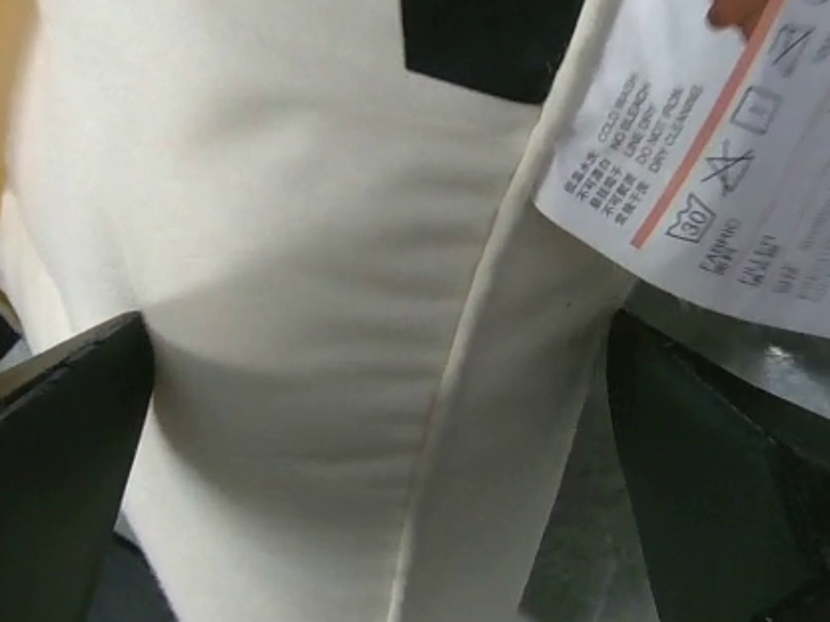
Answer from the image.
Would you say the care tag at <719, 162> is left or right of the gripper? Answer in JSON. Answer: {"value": "right"}
